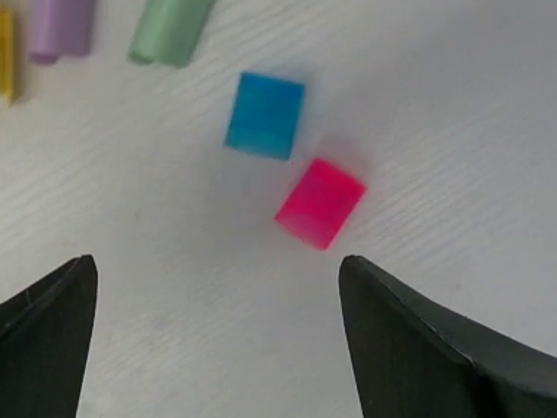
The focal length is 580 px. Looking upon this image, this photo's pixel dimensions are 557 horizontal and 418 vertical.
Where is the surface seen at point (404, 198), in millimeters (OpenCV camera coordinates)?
(50, -5, 239)

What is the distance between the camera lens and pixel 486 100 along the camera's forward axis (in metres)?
0.230

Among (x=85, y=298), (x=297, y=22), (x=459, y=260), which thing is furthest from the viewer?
(x=459, y=260)

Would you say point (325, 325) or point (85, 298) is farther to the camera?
point (325, 325)

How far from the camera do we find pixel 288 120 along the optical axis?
0.723 ft

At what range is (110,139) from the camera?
0.775 ft

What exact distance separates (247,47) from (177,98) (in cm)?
3.5

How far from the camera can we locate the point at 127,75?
9.05 inches

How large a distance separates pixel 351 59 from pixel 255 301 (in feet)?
0.358

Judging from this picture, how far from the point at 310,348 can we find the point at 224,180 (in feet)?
0.271

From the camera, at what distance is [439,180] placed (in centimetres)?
23.7

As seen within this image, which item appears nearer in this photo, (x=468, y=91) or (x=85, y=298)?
(x=85, y=298)

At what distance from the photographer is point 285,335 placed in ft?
0.836

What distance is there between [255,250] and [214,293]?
26 mm

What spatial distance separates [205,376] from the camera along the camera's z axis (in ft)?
0.854

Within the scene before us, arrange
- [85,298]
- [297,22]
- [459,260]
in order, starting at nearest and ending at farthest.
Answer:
1. [85,298]
2. [297,22]
3. [459,260]

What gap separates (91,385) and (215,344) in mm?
63

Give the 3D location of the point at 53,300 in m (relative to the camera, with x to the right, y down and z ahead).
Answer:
(-0.044, 0.018, 0.110)

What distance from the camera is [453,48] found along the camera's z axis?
0.739 ft

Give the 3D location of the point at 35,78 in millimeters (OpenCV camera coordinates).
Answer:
(-102, -55, 231)

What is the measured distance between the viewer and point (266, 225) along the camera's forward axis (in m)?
0.243

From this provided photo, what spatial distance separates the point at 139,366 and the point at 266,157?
0.113m

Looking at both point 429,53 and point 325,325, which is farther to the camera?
point 325,325
